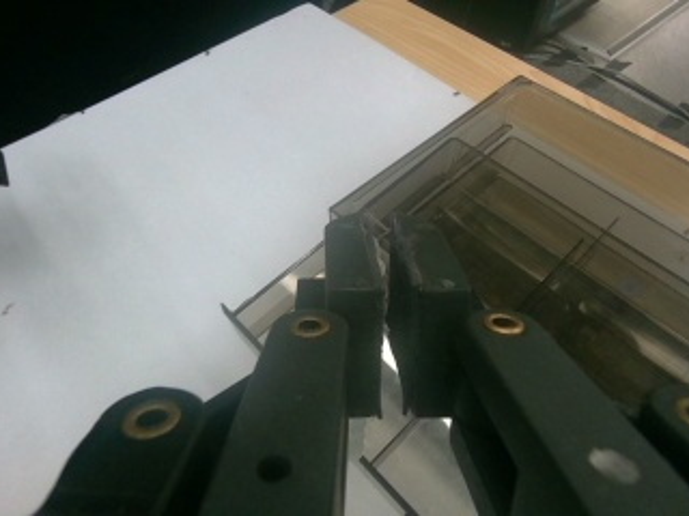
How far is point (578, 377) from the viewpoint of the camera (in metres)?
0.062

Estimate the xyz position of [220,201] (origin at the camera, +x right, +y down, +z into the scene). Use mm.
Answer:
(-89, -41, 339)

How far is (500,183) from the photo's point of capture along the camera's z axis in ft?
0.915

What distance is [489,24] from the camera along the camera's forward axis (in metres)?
1.606

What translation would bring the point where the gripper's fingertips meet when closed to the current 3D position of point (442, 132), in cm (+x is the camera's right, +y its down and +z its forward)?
(3.8, -6.7, 11.1)

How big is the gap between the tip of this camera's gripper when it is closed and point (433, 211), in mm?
149

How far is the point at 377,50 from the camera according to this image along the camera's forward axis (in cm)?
43.1

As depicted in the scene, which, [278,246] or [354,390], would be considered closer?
[354,390]

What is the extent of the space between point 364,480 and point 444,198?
5.96 inches

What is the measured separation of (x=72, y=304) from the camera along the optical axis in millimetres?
296

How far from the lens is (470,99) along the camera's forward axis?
0.389 m

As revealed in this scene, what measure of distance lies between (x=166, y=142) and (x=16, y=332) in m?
0.176

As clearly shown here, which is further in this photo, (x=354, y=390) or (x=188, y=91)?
(x=188, y=91)

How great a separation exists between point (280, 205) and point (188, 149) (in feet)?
0.326

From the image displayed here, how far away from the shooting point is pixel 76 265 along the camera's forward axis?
31.2 centimetres

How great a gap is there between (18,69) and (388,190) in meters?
0.420

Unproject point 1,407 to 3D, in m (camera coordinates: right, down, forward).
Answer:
(-0.192, 0.084, 0.260)

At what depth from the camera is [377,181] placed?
0.206m

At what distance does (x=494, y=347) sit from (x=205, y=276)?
261 mm

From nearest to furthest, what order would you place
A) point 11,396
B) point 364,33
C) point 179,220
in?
point 11,396
point 179,220
point 364,33

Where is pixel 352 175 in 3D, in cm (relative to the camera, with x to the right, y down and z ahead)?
(0.6, -6.2, 34.8)

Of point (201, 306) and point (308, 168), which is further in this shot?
point (308, 168)

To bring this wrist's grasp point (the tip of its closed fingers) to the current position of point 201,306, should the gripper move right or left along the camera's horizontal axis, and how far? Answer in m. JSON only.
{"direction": "left", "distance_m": 0.098}

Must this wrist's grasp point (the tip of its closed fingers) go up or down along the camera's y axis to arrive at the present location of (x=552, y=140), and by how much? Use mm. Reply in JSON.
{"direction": "up", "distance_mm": 71}

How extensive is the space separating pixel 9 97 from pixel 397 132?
0.366 metres

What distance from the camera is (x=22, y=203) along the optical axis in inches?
13.55

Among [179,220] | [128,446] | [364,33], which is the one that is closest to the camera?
[128,446]
